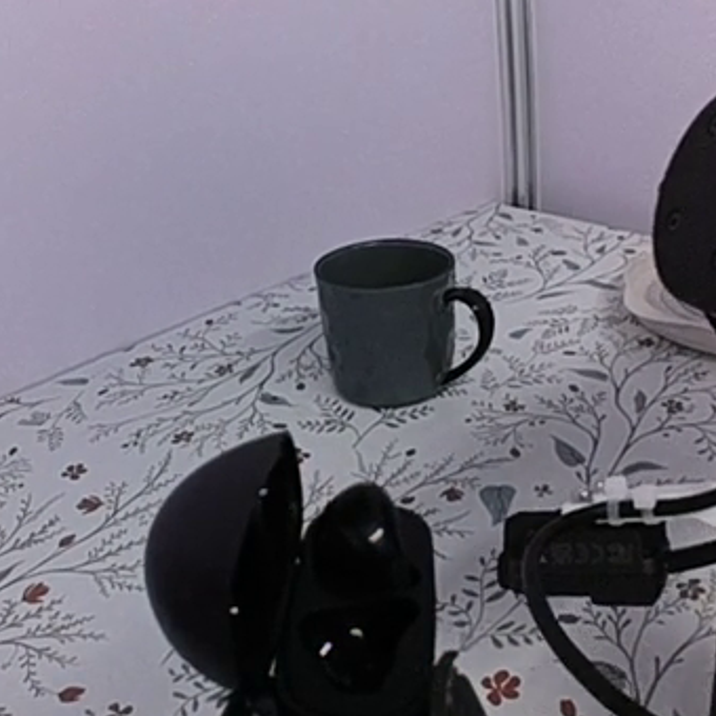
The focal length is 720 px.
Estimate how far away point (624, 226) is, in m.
0.793
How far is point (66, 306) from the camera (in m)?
0.542
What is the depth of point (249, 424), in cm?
46.4
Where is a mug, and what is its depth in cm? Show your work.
Position in the image: (390, 293)
Endpoints: (324, 335), (488, 302)
Span in pixels = √((488 − 324)² + (335 − 302)²) = 167 px
Actual span ≈ 10.6 cm
Distance from the camera = focal length × actual span ÷ span in pixels = 720 × 10.6 ÷ 167 = 45.7 cm
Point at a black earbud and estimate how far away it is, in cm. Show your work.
Position in the image: (352, 535)
Endpoints: (312, 556), (396, 533)
Span in pixels = √((396 − 312)² + (556 − 533)²) = 87 px
Actual span ≈ 1.2 cm
Distance from the camera = focal length × actual span ÷ span in pixels = 720 × 1.2 ÷ 87 = 9.9 cm
